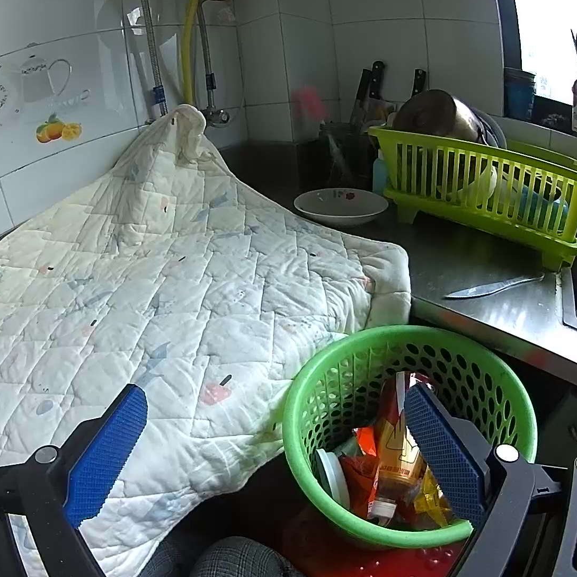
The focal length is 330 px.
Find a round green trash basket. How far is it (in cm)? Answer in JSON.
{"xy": [327, 391], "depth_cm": 38.5}
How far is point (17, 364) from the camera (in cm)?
32.7
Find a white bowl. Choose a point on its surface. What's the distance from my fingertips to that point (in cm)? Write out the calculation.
Where the fingertips would meet: pixel (275, 386), depth ≈ 12.9 cm
White bowl: pixel (340, 206), depth ≈ 65.4 cm
Forward = object depth − fingertip depth = 65.4 − 12.9 = 52.5 cm
Right of the fingertips ≈ 14.1 cm
Down from the fingertips ≈ -22.3 cm
Straight-line distance = √(forward² + right² + down²) = √(52.5² + 14.1² + (-22.3)²) = 58.8 cm
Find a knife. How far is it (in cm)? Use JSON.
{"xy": [491, 288], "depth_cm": 38.4}
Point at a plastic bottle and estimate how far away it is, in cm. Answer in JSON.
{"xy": [396, 460], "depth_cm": 30.7}
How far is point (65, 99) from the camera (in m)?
0.469
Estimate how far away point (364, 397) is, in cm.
43.0
